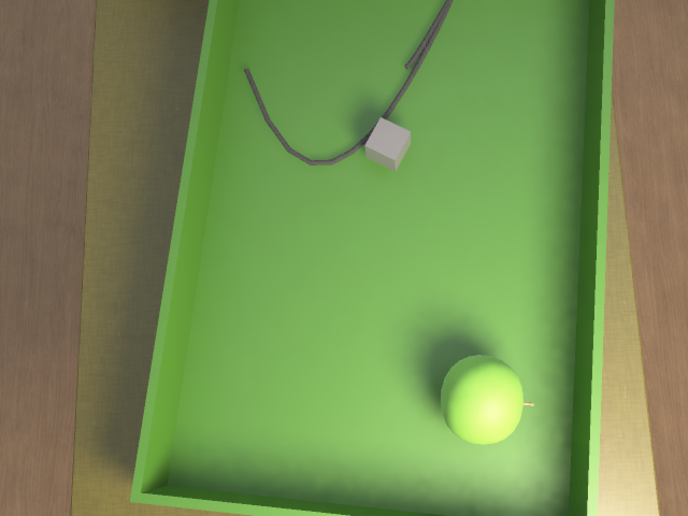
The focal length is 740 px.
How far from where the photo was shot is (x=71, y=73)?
1.706m

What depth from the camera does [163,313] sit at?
683 millimetres

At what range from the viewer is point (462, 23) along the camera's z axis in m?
0.798

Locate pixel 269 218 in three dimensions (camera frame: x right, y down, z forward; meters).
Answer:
(-0.077, -0.041, 0.769)

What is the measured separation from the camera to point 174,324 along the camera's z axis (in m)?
0.702

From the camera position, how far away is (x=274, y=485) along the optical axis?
0.712 metres

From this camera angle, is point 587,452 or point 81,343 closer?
point 587,452

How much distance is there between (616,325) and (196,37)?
54.3 cm

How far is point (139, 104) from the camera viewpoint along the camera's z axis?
2.665 feet

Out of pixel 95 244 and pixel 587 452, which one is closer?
pixel 587 452

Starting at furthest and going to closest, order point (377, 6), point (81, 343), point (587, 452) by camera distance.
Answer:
point (377, 6), point (81, 343), point (587, 452)

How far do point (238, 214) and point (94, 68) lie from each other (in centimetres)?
23.9

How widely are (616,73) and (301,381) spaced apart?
1198mm

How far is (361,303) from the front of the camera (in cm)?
74.2

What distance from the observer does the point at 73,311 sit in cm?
158.7

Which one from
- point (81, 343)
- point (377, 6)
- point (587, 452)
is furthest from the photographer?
point (377, 6)

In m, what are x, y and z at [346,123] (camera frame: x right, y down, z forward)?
(0.003, -0.143, 0.785)

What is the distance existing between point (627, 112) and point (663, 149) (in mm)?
112

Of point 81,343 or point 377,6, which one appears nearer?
point 81,343

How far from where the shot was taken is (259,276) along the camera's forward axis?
2.484ft

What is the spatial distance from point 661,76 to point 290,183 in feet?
3.769

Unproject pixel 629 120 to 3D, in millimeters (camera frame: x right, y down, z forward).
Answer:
(616, -296, 1572)

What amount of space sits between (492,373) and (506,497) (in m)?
0.134
